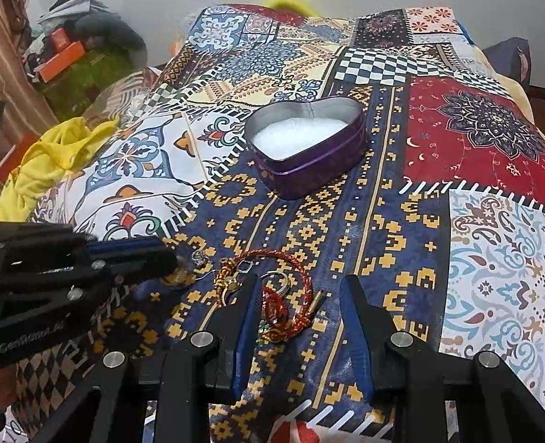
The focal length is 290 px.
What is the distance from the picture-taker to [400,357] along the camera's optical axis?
0.226 feet

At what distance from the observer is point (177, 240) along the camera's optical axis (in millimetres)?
202

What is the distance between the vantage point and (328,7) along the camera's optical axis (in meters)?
1.118

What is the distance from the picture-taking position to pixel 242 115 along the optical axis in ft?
1.013

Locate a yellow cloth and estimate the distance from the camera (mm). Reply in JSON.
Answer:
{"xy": [54, 159], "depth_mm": 544}

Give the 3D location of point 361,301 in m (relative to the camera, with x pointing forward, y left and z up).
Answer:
(0.098, -0.031, -0.029)

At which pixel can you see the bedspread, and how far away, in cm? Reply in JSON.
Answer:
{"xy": [511, 249], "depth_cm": 12.8}

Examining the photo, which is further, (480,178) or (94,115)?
(94,115)

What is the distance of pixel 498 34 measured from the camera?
3.002 feet

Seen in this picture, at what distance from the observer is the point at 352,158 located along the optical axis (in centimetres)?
21.1

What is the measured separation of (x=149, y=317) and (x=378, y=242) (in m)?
0.143

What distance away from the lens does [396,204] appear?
179mm

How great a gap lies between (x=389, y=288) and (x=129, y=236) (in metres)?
0.172

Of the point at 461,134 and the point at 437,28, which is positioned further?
the point at 437,28

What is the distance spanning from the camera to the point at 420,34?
0.505 metres

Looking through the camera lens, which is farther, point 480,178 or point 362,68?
point 362,68

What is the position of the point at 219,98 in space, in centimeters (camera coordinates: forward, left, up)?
(33.4, 6.6, 14.9)

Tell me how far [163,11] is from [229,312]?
1781 millimetres

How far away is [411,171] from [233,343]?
0.178 meters
